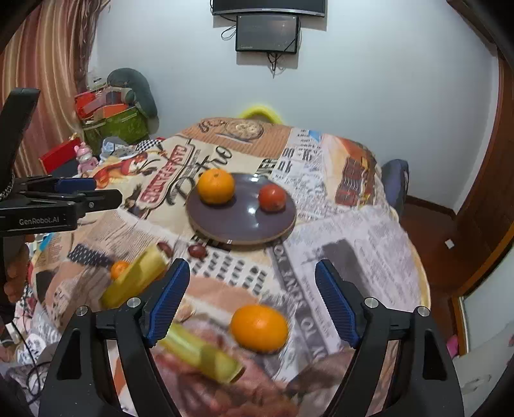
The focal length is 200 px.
If the arm carries something sideways from the plush toy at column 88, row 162 to the orange at column 257, row 327, which direction does it move across the picture, left or right?
=> right
Ranked by vertical place in the image, with rank 1 nearest the top edge, which of the orange at column 257, row 327 or the plush toy has the lower-numbered rank?
=> the plush toy
Would the plush toy appear on the left or right if this photo were shown unmirrored?
=> left
Sorting objects by depth in ascending order, with depth measured from the camera, which comes first, the plush toy or the orange at column 257, row 327?
=> the orange
